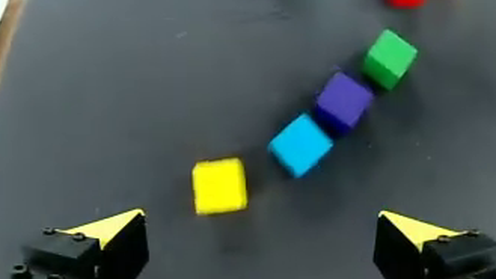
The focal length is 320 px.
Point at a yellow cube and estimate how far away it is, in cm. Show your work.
Location: (217, 180)
Opposite edges: (193, 189), (245, 183)
Span in the image = √((245 − 193)² + (189 − 183)²) = 52 px
Physical span ≈ 3.5 cm
Distance from the camera = focal length × physical span / span in the image = 320 × 3.5 / 52 = 21.5 cm
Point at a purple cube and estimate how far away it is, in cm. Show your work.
Location: (344, 100)
Opposite edges: (327, 125), (356, 82)
Span in the image = √((356 − 327)² + (125 − 82)²) = 52 px
Physical span ≈ 3.6 cm
Distance from the camera = focal length × physical span / span in the image = 320 × 3.6 / 52 = 22.2 cm
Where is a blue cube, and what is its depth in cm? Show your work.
Location: (300, 145)
Opposite edges: (281, 164), (319, 127)
Span in the image = √((319 − 281)² + (164 − 127)²) = 53 px
Physical span ≈ 3.5 cm
Distance from the camera = focal length × physical span / span in the image = 320 × 3.5 / 53 = 21.1 cm
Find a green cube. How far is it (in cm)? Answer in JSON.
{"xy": [388, 59], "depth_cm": 22.2}
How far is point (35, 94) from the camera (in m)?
0.27
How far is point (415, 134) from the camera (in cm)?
23.1
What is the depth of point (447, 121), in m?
0.23
